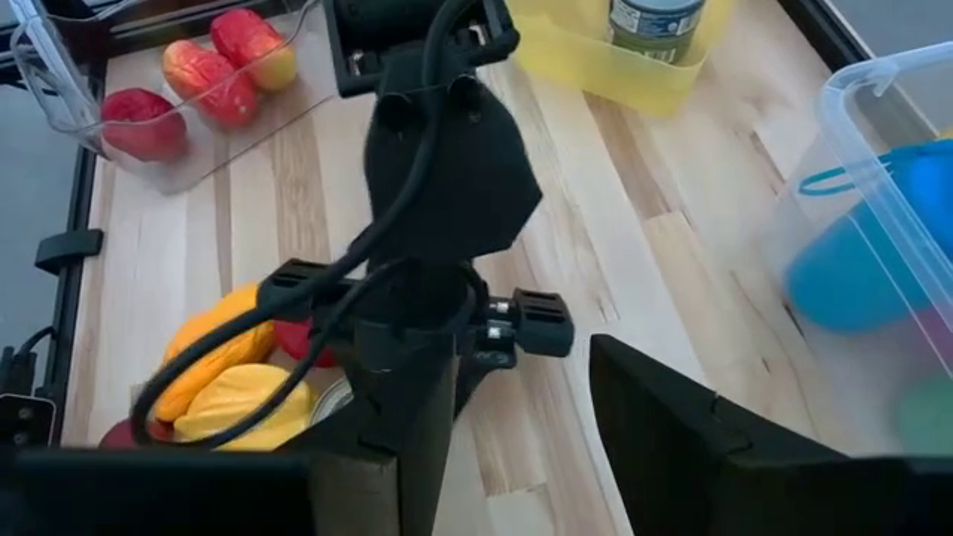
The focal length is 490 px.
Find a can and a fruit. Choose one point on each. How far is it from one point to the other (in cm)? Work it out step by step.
Can: pixel (652, 24), depth ~ 42.7 cm
Fruit: pixel (143, 128), depth ~ 40.8 cm
Offset in the image plane ~ 45.0 cm
Depth offset = 42.7 - 40.8 = 1.9 cm
Distance = sqrt(offset in the image plane**2 + depth offset**2) = sqrt(45.0**2 + 1.9**2) = 45.0 cm
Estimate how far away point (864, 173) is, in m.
0.246
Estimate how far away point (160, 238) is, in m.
0.447
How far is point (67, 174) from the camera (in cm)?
49.1
